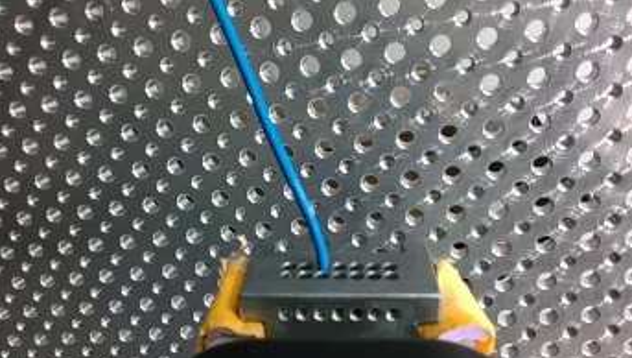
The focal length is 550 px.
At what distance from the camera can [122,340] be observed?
33.7 centimetres

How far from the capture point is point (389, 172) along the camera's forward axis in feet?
0.888

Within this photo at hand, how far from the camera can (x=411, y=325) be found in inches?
4.46

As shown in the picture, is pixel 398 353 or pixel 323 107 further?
pixel 323 107

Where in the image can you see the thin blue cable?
(260, 107)

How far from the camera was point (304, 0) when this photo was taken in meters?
0.254

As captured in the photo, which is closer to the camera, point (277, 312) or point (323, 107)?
point (277, 312)

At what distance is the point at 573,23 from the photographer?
0.770ft

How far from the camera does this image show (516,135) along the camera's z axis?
25.3cm

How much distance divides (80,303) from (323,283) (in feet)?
0.871

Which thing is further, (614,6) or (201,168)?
(201,168)

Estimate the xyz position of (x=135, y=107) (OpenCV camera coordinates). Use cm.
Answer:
(-9.1, -3.6, 28.6)

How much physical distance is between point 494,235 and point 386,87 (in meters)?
0.090

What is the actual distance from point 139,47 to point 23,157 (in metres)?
0.095

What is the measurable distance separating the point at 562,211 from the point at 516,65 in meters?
0.073

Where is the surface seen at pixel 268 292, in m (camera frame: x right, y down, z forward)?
(-0.010, 0.023, 0.114)

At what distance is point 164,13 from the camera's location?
26.8 centimetres

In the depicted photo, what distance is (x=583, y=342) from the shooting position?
27.9 centimetres

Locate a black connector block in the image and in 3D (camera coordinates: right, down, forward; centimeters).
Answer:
[338, 310], at (0.5, 2.7, 11.4)
